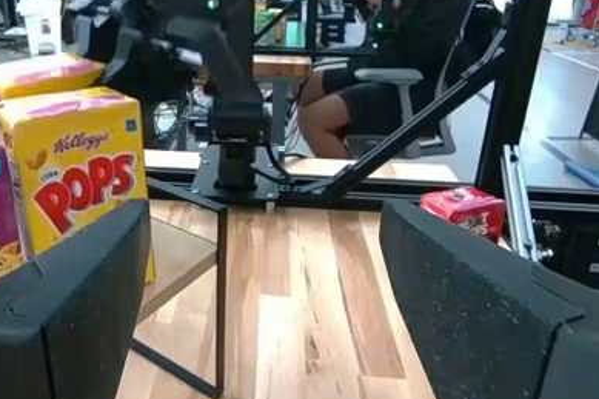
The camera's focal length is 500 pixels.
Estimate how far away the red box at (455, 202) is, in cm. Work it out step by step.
Physical size ≈ 7.6 cm
Endpoints: (429, 192), (502, 222)
Size in the image = √((502 − 429)² + (222 − 192)²) = 79 px
Depth = focal length × physical size / size in the image = 500 × 7.6 / 79 = 48.1 cm
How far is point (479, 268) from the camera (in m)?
0.073
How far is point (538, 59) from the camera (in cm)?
63.8
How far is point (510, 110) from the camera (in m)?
0.664
